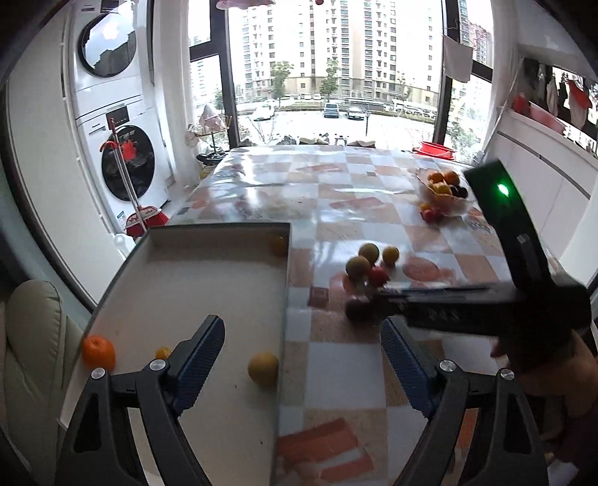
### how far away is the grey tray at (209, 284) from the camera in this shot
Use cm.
24.8 centimetres

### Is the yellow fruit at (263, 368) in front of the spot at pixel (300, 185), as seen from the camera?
yep

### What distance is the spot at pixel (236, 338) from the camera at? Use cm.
19.8 centimetres

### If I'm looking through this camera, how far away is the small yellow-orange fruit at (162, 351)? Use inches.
6.2 inches

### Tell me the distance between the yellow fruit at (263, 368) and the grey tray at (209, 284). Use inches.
5.1 inches

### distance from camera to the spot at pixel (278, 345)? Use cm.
19.4 centimetres

